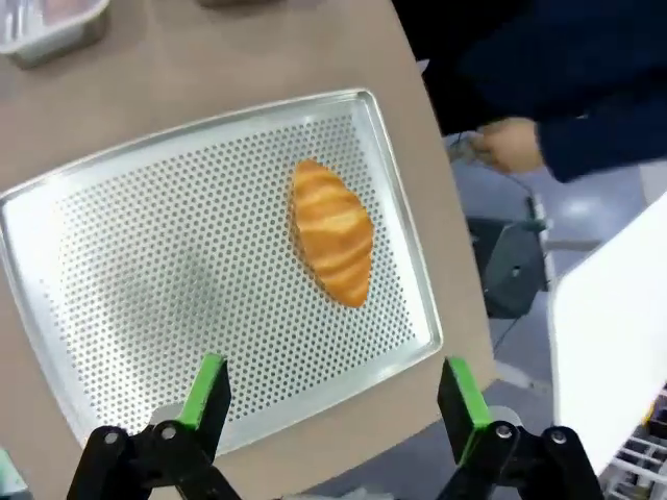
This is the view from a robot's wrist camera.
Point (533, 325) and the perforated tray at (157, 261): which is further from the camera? point (533, 325)
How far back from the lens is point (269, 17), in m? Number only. 0.349
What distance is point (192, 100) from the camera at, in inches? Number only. 12.8
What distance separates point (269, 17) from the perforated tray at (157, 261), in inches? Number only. 11.1
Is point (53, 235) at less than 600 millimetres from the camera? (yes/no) yes
